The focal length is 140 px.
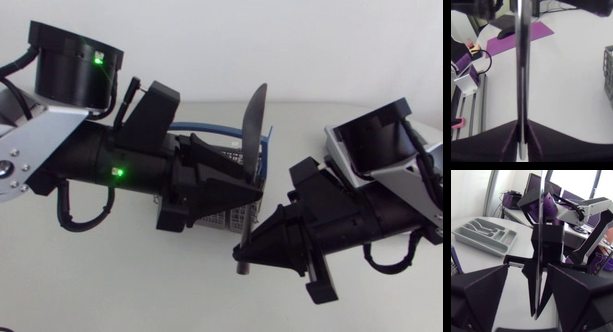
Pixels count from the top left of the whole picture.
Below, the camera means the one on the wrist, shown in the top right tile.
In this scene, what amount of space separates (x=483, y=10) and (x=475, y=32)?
2971 mm

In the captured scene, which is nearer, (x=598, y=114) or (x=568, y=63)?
(x=598, y=114)

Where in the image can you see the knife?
(520, 55)

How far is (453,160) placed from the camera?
0.035 meters

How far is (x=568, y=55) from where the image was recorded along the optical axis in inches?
19.40

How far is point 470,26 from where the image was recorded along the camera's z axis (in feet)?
8.298

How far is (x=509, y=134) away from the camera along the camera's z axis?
0.067 metres

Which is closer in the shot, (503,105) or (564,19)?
(503,105)

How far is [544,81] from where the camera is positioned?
1.387 ft

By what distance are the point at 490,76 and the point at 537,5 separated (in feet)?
1.964

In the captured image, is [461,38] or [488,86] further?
[461,38]

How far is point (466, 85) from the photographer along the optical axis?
0.403 m

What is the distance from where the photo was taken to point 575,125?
0.291 meters

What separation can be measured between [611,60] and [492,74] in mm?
421

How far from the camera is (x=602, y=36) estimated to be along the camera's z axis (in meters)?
0.531

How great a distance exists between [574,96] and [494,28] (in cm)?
89.7

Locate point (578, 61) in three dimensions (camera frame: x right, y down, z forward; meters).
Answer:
(0.153, -0.063, 0.447)

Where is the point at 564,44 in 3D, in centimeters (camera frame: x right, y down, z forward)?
(13.1, -14.9, 55.5)
